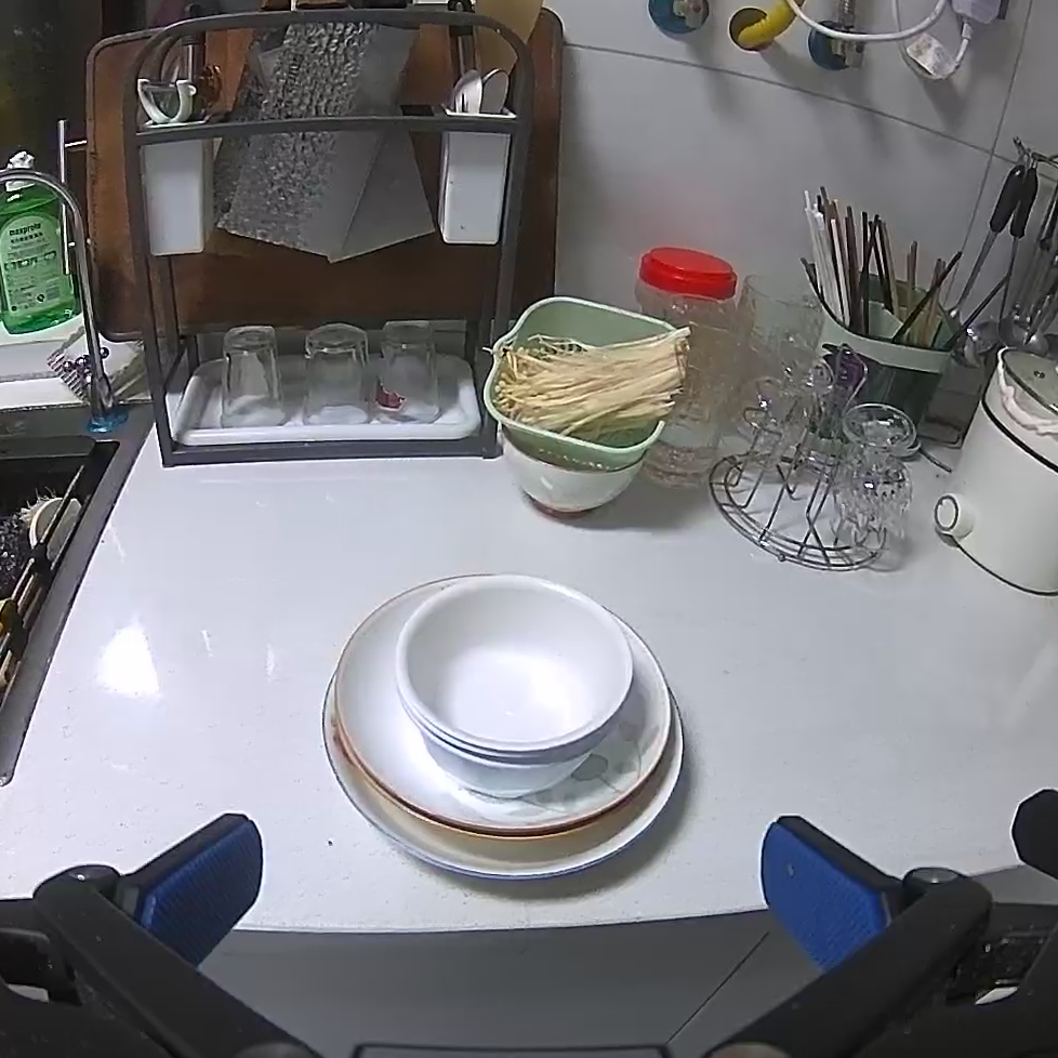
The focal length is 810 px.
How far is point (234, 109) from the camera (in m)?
0.46
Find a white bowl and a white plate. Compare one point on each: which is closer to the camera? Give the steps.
White bowl: at (566, 491), depth ≈ 60.0 cm
White plate: at (385, 740), depth ≈ 43.7 cm
Comparison: 43.7 < 60.0
Closer to the camera: white plate
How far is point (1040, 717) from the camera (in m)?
0.55
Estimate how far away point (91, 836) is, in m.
0.40
